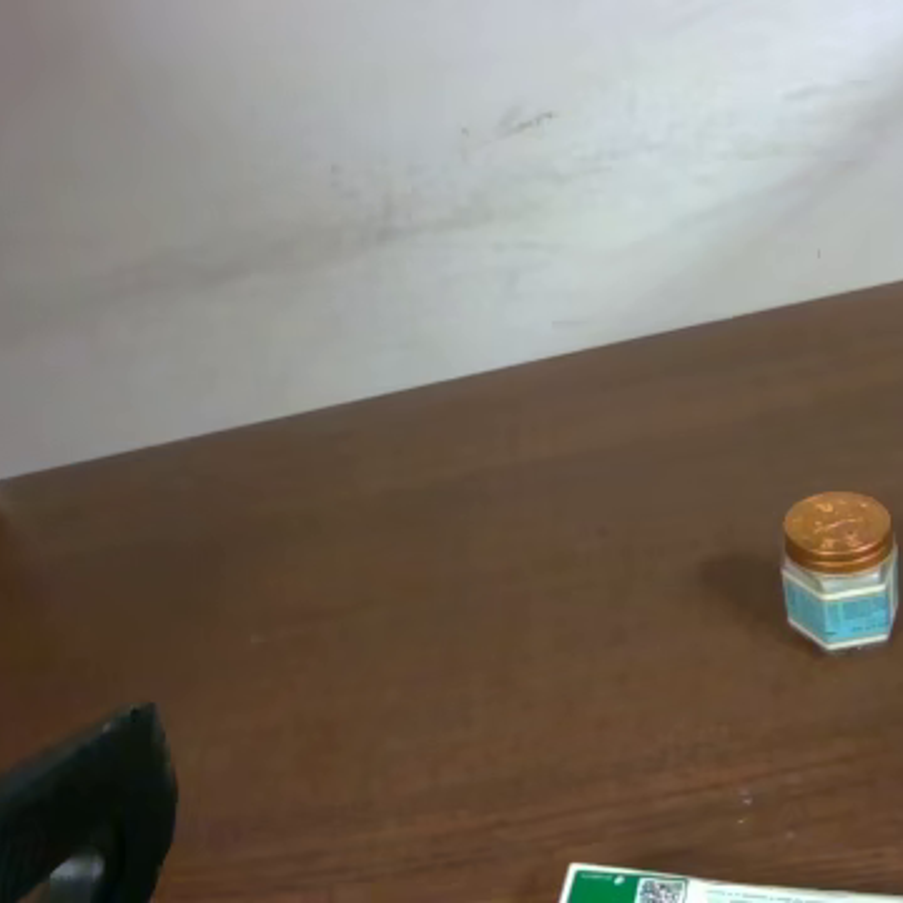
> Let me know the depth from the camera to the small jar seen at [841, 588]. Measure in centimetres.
30.0
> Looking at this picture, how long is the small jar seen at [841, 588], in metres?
0.061
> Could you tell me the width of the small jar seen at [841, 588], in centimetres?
4.1
